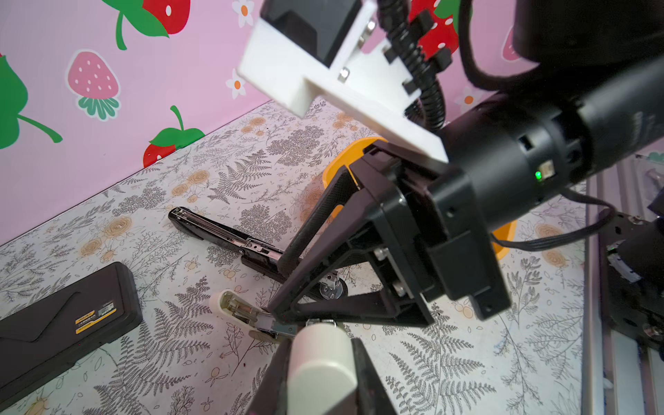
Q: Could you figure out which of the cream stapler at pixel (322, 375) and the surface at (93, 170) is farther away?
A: Looks like the surface at (93, 170).
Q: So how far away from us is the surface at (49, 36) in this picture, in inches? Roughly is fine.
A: Somewhere near 13 in.
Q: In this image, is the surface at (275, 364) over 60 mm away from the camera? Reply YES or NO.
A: YES
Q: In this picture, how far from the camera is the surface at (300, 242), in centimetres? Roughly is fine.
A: Around 16 cm.
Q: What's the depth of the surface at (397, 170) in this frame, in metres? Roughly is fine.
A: Depth: 0.10 m.
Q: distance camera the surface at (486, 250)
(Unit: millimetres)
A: Roughly 83 mm.
